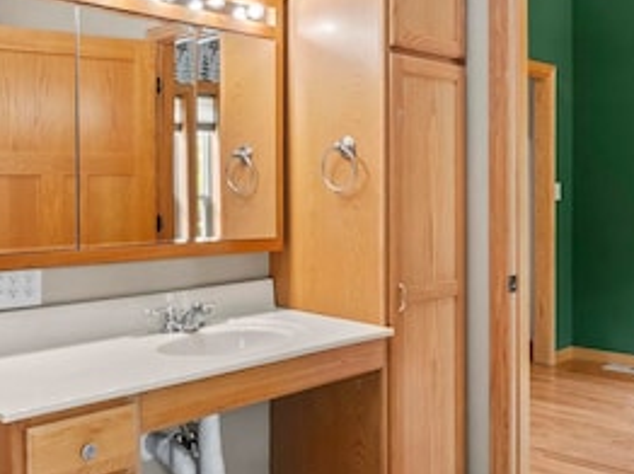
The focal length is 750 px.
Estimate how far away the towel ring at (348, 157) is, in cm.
249.4
